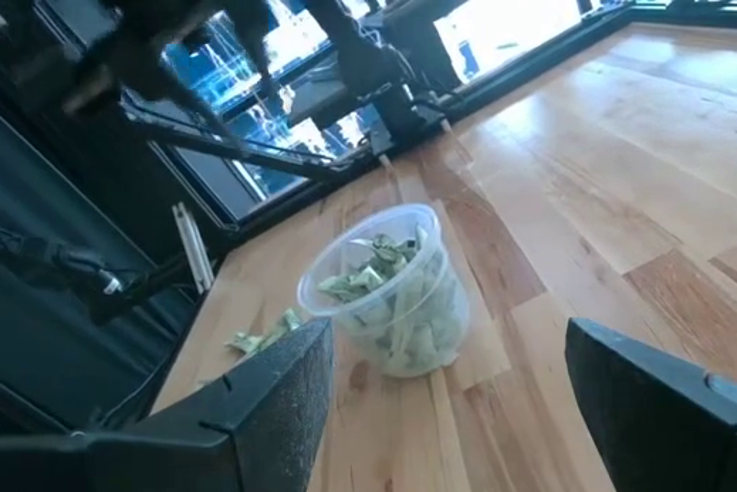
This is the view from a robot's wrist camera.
> Could you work out how far sideways the hand has to go to line up with the cup seen at [392, 289]?
1. left: 0.022 m
2. right: 0.022 m
1. left: 0.022 m
> What is the forward (approach-axis) distance from the jaw tips to the cup seen at [392, 289]?
1. 0.070 m
2. 0.145 m
2. 0.145 m
